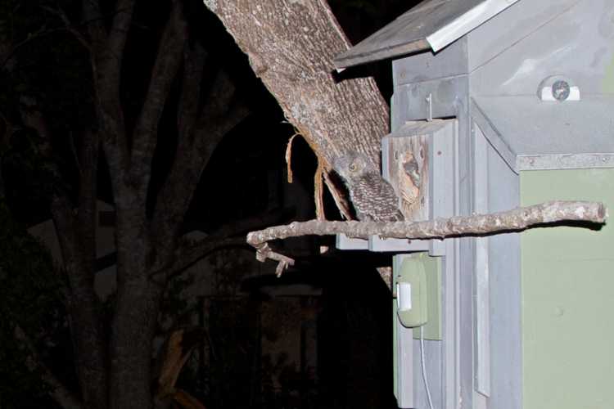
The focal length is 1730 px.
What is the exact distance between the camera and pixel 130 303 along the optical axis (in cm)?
1191

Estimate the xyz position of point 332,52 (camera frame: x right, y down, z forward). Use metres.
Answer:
(0.09, -0.51, 5.79)

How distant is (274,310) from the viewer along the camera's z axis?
16311mm

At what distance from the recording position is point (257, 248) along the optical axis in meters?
5.30

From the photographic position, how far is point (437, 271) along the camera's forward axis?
454cm

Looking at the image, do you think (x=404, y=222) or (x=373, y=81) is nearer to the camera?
(x=404, y=222)

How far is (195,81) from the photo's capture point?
12807 mm

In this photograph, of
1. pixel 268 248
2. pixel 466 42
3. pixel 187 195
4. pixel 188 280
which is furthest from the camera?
pixel 188 280

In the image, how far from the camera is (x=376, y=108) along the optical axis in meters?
5.88

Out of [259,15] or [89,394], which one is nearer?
[259,15]

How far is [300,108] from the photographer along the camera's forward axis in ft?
18.9

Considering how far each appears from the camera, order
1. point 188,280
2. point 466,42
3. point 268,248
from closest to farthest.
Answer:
point 466,42, point 268,248, point 188,280

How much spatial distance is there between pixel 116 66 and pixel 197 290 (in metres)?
4.81

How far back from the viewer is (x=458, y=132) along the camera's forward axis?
4.36 meters

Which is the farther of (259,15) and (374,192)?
(259,15)

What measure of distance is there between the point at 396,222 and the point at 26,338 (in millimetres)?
8226

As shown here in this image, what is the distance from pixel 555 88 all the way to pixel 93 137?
9.12 meters

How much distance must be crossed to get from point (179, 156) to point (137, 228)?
76cm

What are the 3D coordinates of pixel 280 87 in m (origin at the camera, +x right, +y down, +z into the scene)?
(-0.09, -0.39, 5.73)

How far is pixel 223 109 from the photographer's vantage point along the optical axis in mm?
12291

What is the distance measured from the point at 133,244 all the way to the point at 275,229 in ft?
22.9

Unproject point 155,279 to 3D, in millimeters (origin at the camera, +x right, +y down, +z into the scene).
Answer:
(-1059, 522, 12040)

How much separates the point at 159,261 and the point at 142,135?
0.91 meters
